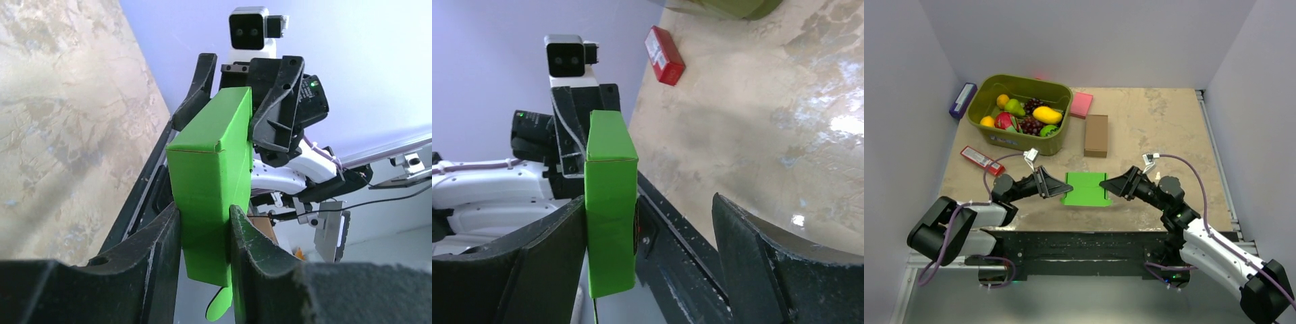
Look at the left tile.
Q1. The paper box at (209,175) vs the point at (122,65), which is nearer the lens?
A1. The paper box at (209,175)

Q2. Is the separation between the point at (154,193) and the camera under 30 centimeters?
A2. No

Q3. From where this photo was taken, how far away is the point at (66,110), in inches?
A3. 12.7 inches

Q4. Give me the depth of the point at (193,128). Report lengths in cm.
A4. 12.9 centimeters

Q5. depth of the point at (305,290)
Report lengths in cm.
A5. 3.1 centimeters

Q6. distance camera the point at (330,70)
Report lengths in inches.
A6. 27.5 inches

